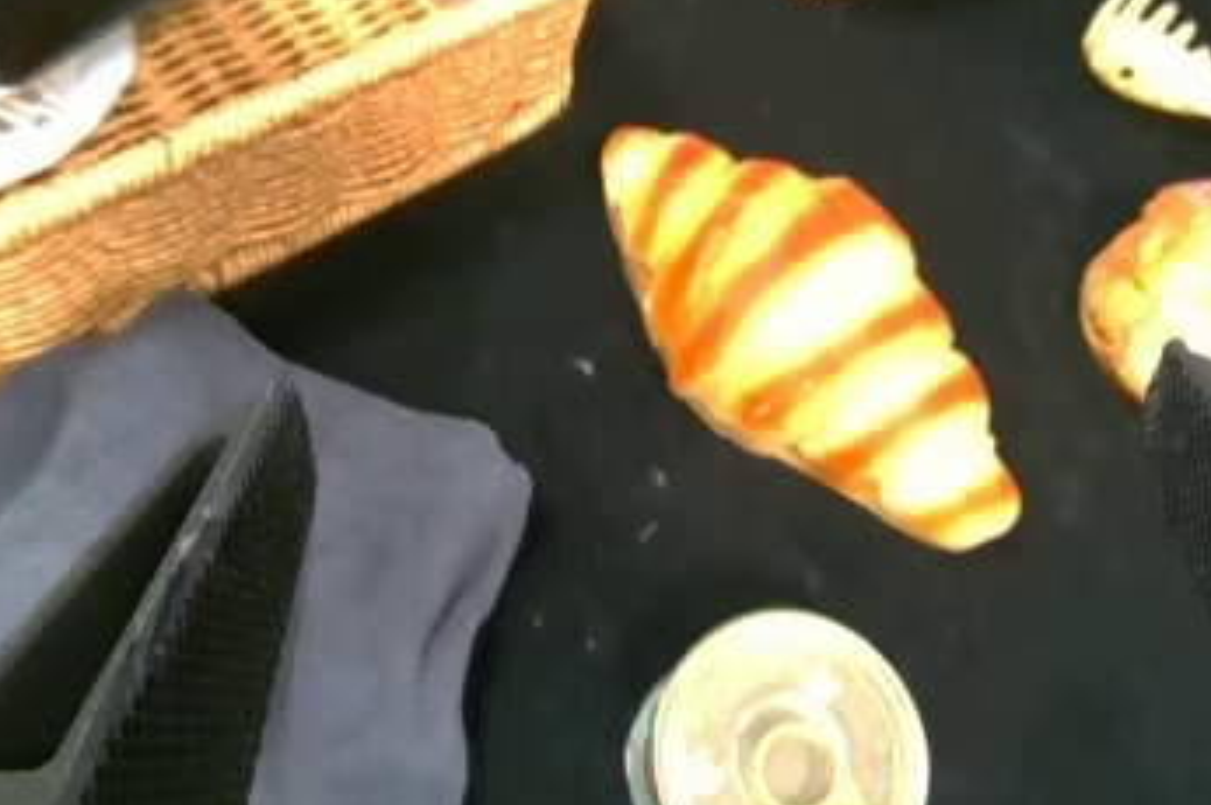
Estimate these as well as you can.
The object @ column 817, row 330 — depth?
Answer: Roughly 0.298 meters.
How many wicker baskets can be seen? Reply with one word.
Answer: One
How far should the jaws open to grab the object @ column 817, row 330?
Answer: That'd be about 0.075 meters.
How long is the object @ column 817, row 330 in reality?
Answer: About 0.125 meters, I think.
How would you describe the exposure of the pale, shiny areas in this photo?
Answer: Overexposed, with blown-out highlights
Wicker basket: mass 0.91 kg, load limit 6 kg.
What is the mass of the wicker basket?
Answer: 0.91 kg
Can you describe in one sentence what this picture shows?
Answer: A robot gripper's dark ridged fingers reach over a black surface holding a striped golden pastry, a round-topped container, a grey cloth, a wicker basket and other items partly cut off at the right edge.
